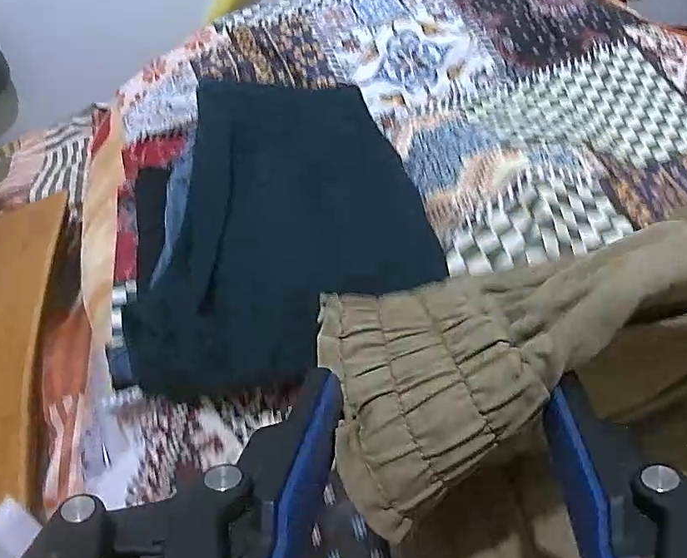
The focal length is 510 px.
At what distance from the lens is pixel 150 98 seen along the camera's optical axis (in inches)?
24.27

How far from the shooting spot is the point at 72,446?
0.421 meters

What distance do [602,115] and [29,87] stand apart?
1539 mm

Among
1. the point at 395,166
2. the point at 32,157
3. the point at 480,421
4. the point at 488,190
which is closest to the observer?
the point at 480,421

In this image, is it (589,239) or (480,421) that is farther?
(589,239)

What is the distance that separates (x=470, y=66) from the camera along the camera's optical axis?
0.580 m

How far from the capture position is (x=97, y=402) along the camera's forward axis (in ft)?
1.452

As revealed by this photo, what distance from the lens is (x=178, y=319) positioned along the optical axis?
0.356 meters

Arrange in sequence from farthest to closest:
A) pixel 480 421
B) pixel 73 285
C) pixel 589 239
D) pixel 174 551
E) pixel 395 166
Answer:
pixel 73 285 → pixel 395 166 → pixel 589 239 → pixel 480 421 → pixel 174 551

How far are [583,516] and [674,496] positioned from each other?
1.6cm

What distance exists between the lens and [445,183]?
419 mm

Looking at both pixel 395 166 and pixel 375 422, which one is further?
pixel 395 166

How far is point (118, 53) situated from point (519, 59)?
47.44 inches

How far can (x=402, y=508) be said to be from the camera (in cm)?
12.1

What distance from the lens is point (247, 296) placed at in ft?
1.229

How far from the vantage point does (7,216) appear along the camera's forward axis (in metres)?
0.632

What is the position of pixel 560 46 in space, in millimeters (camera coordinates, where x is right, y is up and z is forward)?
(267, 299, 560)

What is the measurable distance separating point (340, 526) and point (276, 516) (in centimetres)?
16.4

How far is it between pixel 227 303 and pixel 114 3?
1.258 meters

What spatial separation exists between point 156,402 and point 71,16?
131.7 centimetres

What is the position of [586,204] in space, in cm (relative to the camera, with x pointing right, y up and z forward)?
(17.9, 5.5, 34.7)

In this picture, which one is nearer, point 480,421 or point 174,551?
point 174,551

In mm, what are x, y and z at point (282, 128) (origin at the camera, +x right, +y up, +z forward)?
(-62, 144, 479)
